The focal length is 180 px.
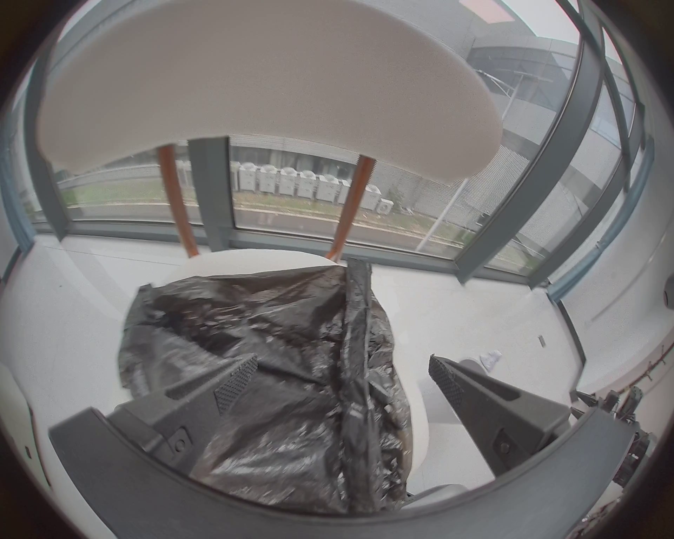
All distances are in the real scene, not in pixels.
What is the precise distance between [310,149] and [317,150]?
2.5cm

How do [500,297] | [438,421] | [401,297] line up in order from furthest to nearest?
1. [500,297]
2. [401,297]
3. [438,421]

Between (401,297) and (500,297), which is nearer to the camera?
(401,297)

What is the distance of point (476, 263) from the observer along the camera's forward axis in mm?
883

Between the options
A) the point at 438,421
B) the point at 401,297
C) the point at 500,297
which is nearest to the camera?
the point at 438,421

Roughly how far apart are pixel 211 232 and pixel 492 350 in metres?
1.539

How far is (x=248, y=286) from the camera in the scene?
0.720 ft

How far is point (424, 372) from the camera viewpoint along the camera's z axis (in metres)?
0.653

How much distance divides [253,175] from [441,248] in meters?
1.020

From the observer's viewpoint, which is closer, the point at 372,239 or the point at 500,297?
the point at 372,239

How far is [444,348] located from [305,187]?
36.58 inches

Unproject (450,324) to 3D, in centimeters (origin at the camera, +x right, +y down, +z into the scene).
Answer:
(59.4, 29.5, 84.1)

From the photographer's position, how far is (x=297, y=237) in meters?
0.825

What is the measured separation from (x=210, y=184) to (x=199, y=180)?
0.043m

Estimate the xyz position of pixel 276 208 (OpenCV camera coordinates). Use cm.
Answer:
(-24.7, -24.4, 69.5)

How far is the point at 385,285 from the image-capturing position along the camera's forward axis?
0.886 m

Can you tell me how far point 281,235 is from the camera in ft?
2.646

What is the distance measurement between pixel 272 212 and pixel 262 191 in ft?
0.333

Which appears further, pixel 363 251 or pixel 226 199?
pixel 363 251

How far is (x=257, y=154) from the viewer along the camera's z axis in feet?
1.703

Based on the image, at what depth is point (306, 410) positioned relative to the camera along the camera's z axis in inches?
6.06

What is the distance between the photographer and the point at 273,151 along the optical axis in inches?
20.45

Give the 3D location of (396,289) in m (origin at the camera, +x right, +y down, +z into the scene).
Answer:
(0.296, 0.105, 0.890)
